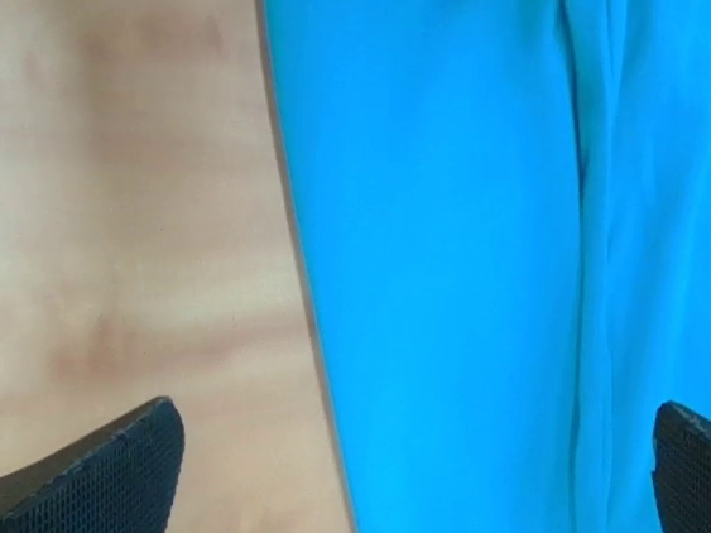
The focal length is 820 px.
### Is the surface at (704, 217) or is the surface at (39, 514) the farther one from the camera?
The surface at (704, 217)

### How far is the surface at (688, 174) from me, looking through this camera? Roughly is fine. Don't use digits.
Thirty-four centimetres

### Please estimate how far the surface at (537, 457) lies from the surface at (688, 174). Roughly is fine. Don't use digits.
Fifteen centimetres

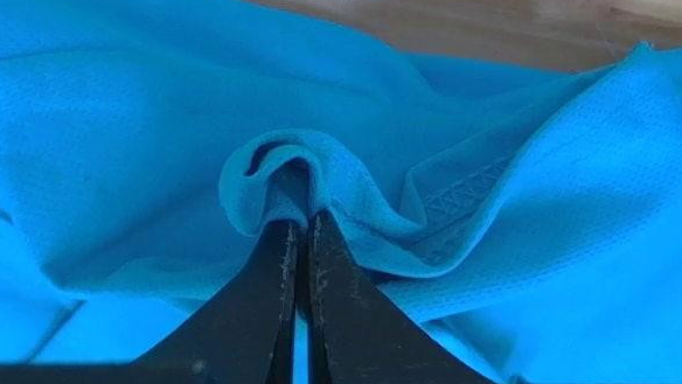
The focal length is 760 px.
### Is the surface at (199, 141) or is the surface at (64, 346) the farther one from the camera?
The surface at (64, 346)

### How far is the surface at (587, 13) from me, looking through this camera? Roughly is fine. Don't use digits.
Twenty-two centimetres

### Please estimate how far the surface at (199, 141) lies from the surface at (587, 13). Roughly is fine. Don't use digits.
Twelve centimetres

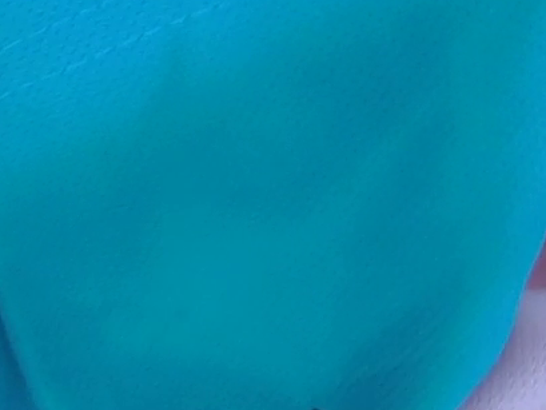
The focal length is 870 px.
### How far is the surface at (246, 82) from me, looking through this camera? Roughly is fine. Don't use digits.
Thirteen centimetres

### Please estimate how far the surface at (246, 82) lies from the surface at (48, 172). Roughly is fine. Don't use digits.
Three centimetres

